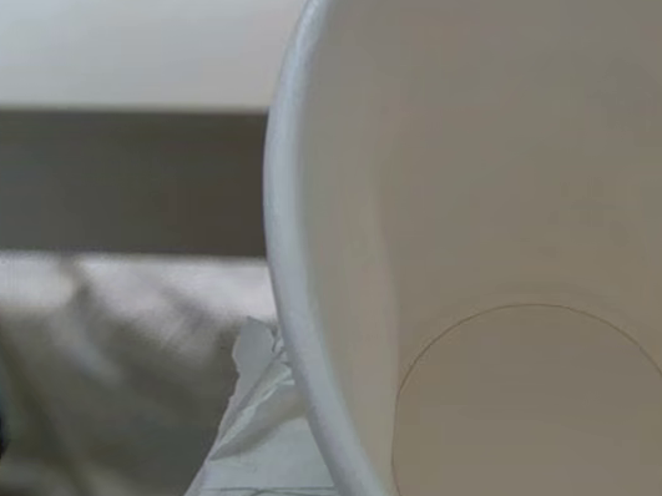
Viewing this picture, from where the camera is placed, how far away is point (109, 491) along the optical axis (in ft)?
2.585

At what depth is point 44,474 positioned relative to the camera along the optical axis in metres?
0.803

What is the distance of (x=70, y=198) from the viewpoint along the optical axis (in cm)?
41.2

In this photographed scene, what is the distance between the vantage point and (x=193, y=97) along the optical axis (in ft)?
1.172

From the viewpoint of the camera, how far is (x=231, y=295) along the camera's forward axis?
28.00 inches

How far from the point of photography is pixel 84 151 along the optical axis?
1.257 ft

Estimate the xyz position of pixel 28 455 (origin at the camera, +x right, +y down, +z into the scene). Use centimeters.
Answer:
(-27.6, 19.5, 80.5)

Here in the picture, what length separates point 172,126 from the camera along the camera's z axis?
0.360m

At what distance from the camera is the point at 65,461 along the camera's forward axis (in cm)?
79.7

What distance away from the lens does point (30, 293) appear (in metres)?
0.753
